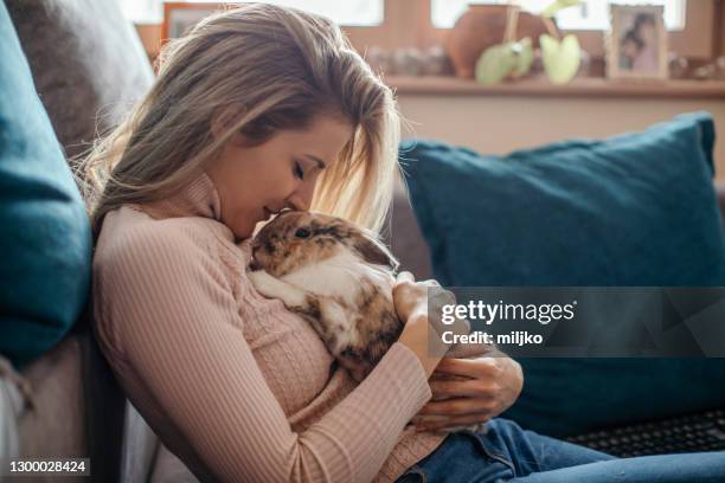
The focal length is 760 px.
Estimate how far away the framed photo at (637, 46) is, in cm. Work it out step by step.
Edges: (636, 5), (636, 78)
Physical size ≈ 22.3 cm
Size in pixels = 78 − 5 = 73 px
Distance = focal length × physical size ÷ size in pixels = 760 × 22.3 ÷ 73 = 232.2 cm
